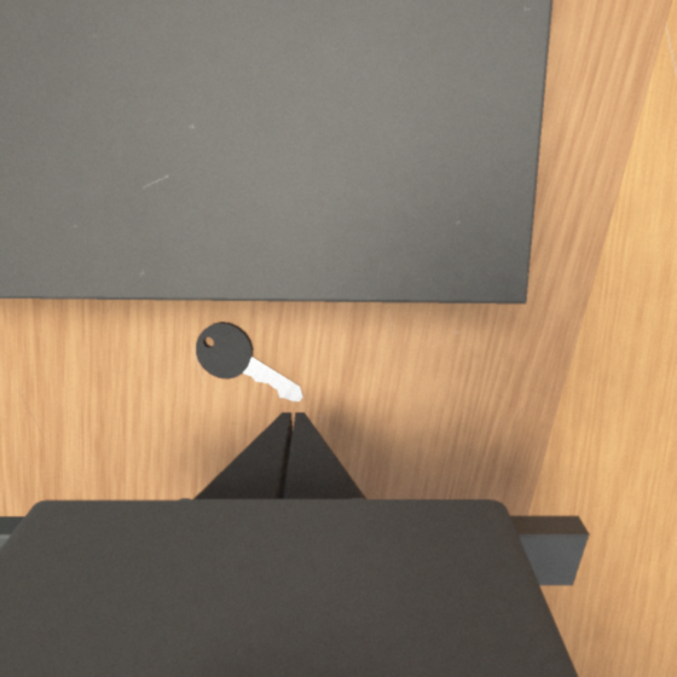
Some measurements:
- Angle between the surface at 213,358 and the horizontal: 0°
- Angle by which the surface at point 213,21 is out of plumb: 90°
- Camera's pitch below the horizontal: 74°
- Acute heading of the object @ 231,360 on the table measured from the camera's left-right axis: 22°
